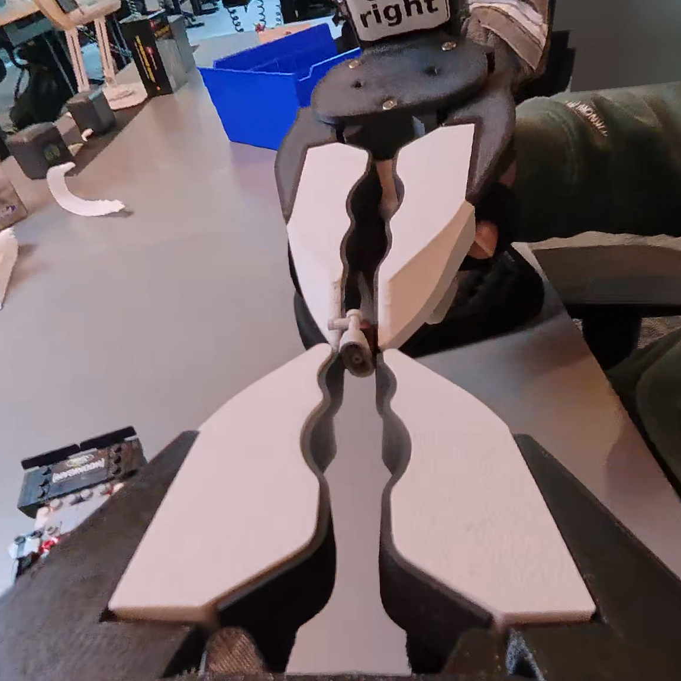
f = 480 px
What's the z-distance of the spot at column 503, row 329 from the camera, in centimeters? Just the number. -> 33.8
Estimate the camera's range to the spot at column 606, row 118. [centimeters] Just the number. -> 28.4
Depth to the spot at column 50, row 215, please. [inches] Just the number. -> 25.5
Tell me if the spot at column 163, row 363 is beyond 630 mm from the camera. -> no
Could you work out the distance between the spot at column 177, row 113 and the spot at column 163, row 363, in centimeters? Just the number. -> 76.8
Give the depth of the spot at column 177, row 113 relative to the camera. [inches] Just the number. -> 38.5
